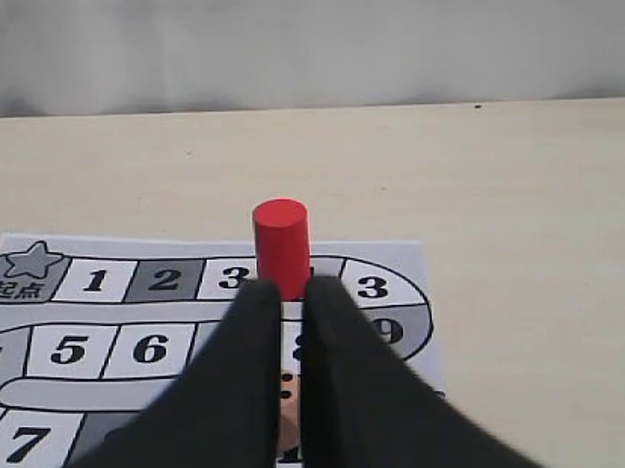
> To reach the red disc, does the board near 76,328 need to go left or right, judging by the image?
right
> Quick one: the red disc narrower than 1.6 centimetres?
no
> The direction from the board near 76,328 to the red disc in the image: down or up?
up
